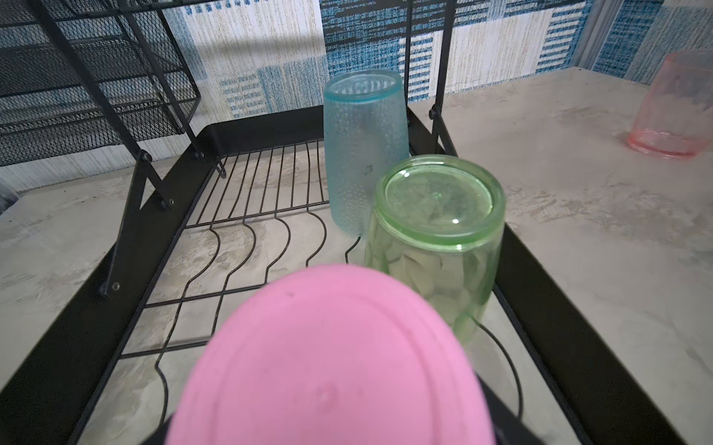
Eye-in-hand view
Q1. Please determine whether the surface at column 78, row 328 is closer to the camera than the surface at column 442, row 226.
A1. no

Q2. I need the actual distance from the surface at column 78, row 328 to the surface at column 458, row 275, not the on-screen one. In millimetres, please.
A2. That's roughly 228 mm.

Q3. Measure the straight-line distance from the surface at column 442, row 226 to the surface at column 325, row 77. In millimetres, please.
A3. 451 mm or so.

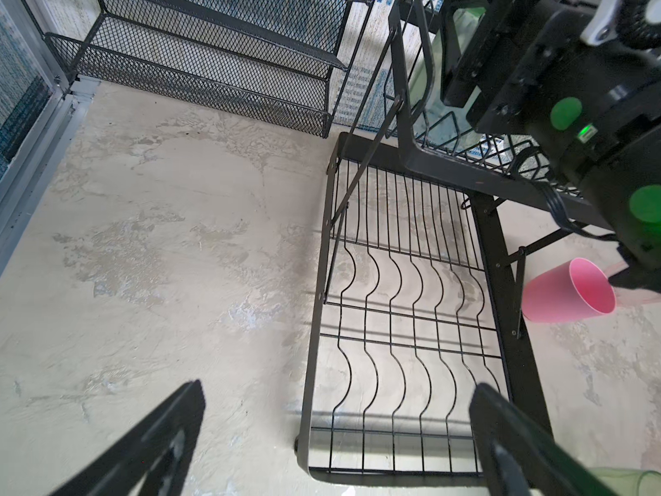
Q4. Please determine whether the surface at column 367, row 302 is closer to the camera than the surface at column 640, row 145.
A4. no

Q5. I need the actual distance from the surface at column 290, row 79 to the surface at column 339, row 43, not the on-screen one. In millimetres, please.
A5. That's roughly 94 mm.

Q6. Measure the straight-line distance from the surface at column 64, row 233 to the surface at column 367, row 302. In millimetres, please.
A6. 372 mm or so.

